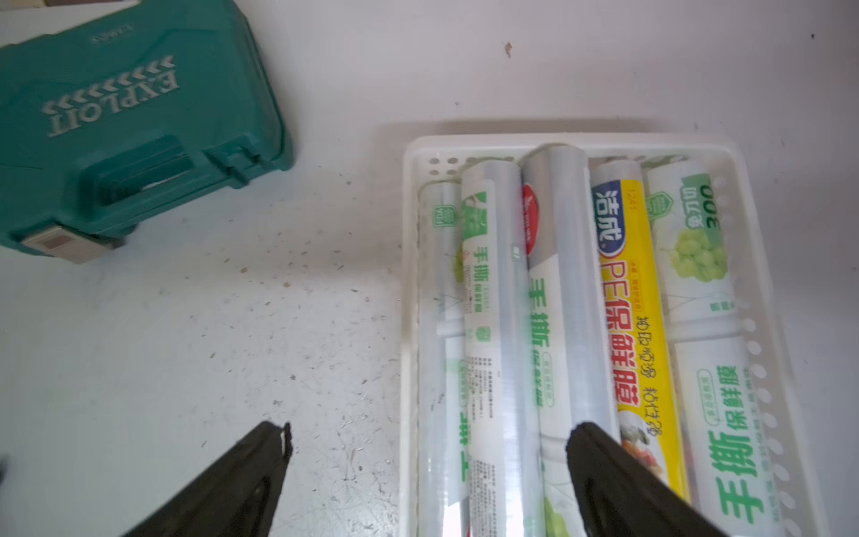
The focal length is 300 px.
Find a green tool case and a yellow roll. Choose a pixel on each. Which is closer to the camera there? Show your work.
Green tool case: at (116, 139), depth ≈ 25.7 cm
Yellow roll: at (636, 326), depth ≈ 20.1 cm
Depths: 20.1 < 25.7
Answer: yellow roll
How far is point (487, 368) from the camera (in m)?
0.20
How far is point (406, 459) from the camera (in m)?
0.20
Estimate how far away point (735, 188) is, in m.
0.23
